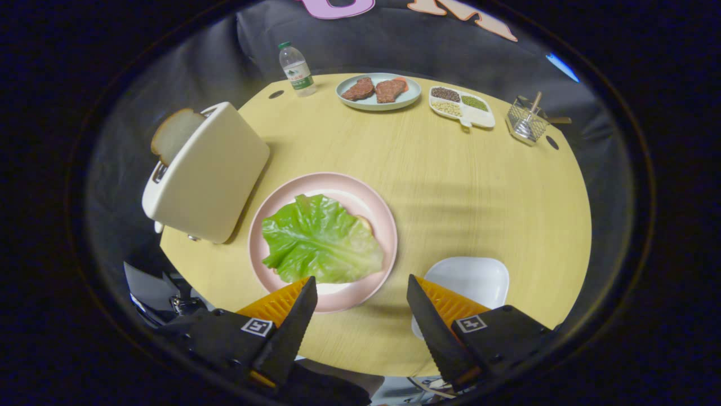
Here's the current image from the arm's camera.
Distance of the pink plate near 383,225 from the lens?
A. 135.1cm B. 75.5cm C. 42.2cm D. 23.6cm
D

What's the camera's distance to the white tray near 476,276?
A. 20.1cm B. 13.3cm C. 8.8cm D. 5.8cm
A

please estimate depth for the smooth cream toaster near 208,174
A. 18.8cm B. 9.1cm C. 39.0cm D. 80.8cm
A

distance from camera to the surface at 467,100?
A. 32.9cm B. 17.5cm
A

